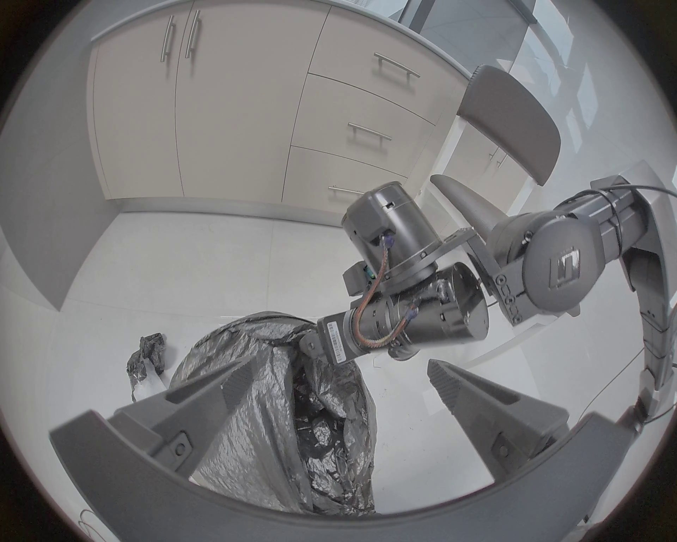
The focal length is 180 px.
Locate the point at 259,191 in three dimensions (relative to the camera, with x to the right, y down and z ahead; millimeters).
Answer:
(-279, -287, 589)

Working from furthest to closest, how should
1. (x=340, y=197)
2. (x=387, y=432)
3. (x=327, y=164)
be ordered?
(x=340, y=197) → (x=327, y=164) → (x=387, y=432)

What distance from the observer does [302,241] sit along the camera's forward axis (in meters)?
0.72

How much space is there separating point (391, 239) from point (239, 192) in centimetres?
65.0

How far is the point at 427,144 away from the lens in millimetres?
538

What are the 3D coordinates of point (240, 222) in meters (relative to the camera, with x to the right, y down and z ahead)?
(-0.400, -0.202, 0.682)

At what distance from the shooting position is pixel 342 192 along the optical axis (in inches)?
26.01

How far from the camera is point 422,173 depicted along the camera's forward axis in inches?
24.88

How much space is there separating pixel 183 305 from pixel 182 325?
0.197 ft

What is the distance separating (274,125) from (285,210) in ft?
1.15

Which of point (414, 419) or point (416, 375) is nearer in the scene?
point (414, 419)

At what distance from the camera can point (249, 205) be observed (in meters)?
0.68

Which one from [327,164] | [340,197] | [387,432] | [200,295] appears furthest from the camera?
[340,197]

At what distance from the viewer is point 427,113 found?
1.470ft

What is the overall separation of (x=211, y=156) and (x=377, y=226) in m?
0.64

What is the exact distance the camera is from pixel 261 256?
0.61m

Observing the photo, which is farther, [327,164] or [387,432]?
[327,164]

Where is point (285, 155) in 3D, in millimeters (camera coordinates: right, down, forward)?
(-169, -372, 511)

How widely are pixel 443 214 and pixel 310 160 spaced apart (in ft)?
2.23

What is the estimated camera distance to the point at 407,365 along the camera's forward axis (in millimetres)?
513

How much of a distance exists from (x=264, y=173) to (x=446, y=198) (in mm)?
550

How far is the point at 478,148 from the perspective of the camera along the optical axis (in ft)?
1.81

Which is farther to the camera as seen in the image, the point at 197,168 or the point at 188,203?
the point at 188,203
